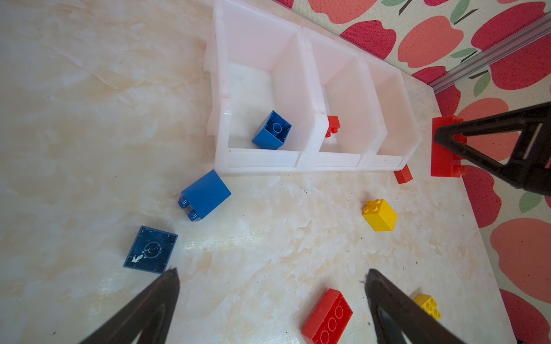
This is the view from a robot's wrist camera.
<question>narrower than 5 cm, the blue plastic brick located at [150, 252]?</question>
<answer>Yes.</answer>
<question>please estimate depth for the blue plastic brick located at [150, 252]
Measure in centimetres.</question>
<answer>Around 17.0 cm.</answer>
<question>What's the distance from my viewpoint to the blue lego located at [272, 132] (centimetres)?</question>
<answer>Around 24.4 cm.</answer>
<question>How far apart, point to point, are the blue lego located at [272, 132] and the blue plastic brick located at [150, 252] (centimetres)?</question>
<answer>Around 17.3 cm.</answer>
